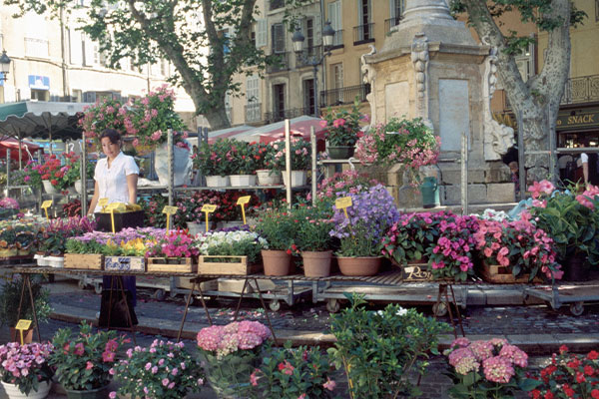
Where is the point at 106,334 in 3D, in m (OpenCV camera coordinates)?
(-1.35, 0.95, 5.58)

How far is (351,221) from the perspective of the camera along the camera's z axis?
17.7ft

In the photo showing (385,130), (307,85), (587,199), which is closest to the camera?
(587,199)

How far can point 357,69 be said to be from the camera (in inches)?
1485

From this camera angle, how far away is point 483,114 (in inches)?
471

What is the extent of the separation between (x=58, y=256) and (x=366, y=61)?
6887 millimetres

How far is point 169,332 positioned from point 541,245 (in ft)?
14.1

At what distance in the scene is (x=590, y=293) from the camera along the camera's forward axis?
8.09 metres

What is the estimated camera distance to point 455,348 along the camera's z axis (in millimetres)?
4520

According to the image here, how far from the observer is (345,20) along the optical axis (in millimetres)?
38406

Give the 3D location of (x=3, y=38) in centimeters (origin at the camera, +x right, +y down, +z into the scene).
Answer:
(-1383, -753, 3728)

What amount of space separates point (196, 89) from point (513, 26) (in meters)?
13.8

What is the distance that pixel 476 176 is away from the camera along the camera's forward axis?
11820mm

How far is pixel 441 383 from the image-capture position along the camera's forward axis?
580 cm

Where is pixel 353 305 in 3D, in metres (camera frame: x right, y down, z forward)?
(0.31, 0.62, 4.62)

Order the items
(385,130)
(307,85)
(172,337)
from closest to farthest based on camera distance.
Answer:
(172,337), (385,130), (307,85)

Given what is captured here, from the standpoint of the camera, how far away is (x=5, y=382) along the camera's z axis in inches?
221

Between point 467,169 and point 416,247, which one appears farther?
point 467,169

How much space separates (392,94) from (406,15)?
1244mm

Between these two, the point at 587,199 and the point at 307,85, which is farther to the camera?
the point at 307,85

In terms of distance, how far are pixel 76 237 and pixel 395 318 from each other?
9.64 ft

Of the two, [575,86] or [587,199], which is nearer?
[587,199]

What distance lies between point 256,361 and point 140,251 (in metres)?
1.48
